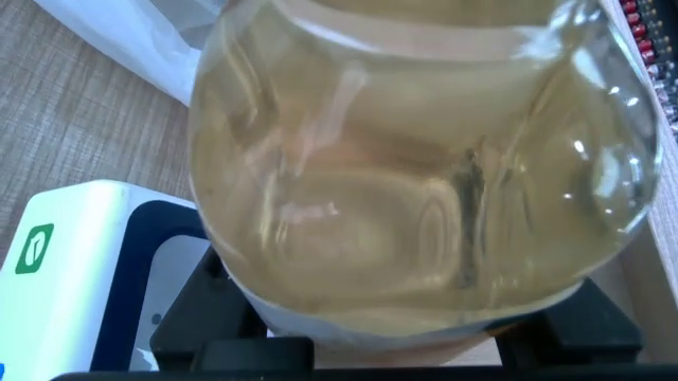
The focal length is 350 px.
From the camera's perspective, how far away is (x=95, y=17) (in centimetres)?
16.5

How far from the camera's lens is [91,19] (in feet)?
0.54

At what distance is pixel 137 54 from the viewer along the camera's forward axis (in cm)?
18.1
